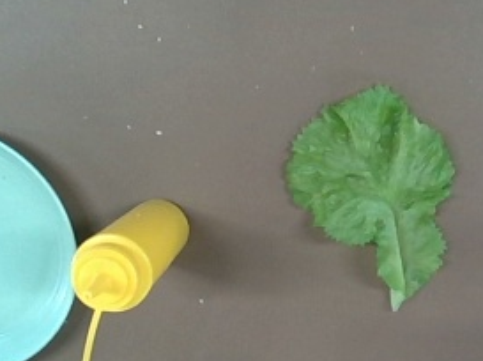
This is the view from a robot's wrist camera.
> The green lettuce leaf at 370,170 — how wide is it in reality?
~5.6 inches.
> I want to know how far the yellow squeeze bottle at 119,264 is from the camera.
~15.2 inches.
